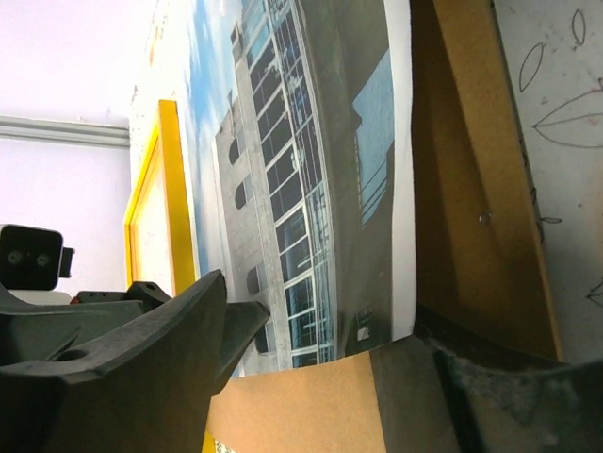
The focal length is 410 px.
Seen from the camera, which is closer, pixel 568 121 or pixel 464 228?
pixel 568 121

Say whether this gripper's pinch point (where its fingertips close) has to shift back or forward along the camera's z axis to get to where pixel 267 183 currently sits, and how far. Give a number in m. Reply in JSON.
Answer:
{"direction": "forward", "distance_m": 0.094}

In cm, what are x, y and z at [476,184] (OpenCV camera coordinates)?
(5.3, -1.3, 12.3)

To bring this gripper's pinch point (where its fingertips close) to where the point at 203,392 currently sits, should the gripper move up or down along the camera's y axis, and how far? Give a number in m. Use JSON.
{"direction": "down", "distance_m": 0.027}

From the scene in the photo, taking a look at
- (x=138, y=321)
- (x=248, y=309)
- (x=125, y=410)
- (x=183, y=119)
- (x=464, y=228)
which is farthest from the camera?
(x=183, y=119)

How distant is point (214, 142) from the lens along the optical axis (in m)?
0.326

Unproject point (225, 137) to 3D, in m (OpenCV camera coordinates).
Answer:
(-0.057, -0.066, 0.303)

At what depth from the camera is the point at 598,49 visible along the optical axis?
9.8 centimetres

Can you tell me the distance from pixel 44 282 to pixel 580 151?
0.988ft

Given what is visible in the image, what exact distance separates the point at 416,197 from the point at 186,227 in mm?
302

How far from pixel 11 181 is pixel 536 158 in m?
0.845

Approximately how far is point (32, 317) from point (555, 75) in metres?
0.215

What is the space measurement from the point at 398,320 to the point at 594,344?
47 mm

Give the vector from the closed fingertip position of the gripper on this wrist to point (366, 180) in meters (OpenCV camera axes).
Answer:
(0.028, -0.037, 0.004)

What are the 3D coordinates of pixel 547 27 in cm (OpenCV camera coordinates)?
(6.5, -5.2, 10.8)

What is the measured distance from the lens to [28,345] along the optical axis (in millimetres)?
177

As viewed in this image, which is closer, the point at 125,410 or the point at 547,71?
the point at 125,410

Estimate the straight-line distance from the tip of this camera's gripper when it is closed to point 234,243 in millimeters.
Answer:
146

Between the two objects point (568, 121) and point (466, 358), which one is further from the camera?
point (568, 121)

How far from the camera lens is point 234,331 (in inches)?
9.72

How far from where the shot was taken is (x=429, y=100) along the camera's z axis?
0.139 meters

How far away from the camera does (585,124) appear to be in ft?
0.328

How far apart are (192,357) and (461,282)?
82mm

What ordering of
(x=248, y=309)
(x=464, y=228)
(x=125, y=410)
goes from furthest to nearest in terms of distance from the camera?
1. (x=248, y=309)
2. (x=464, y=228)
3. (x=125, y=410)

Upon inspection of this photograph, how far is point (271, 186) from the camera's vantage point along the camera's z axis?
0.781 feet

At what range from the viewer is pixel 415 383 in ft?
0.287

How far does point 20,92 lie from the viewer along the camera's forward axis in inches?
26.64
